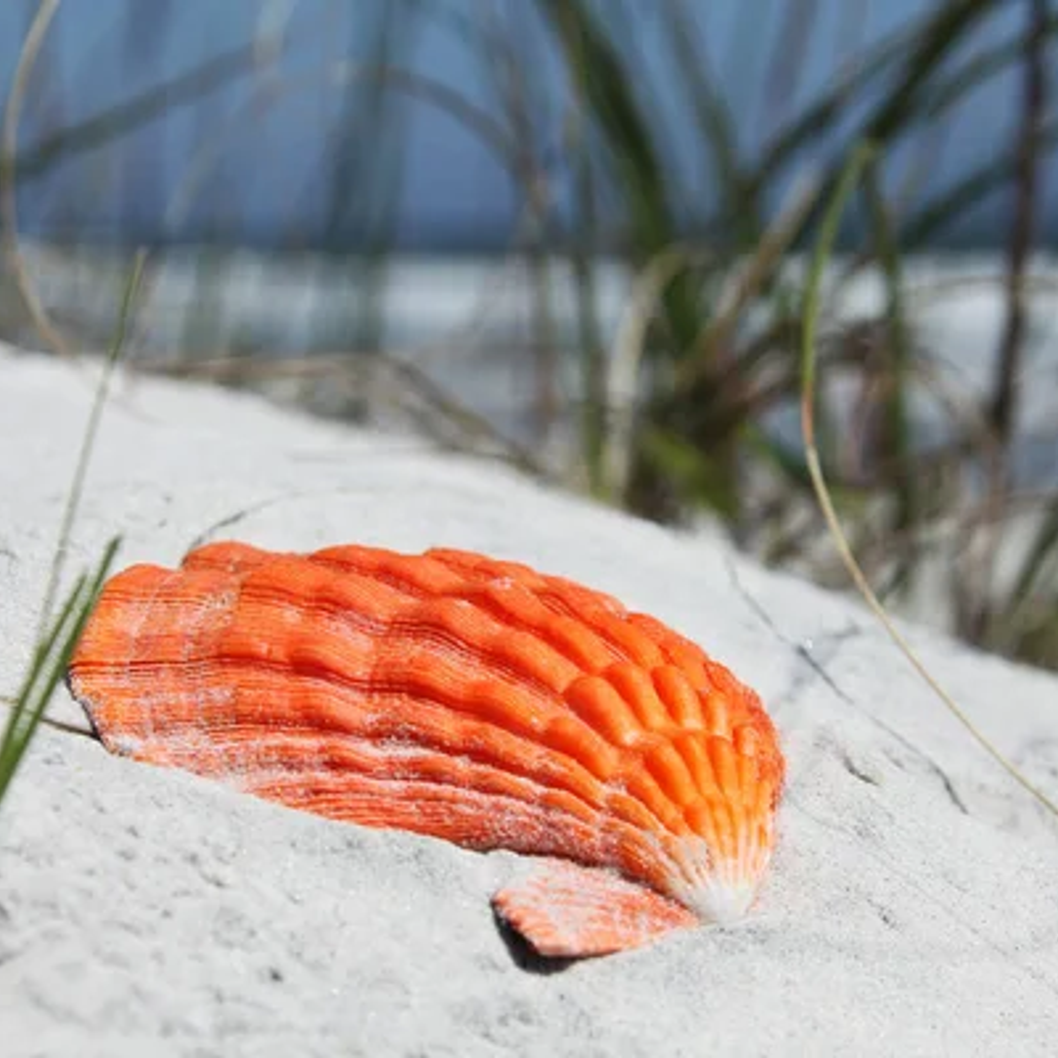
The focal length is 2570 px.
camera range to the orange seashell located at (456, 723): 271 millimeters.
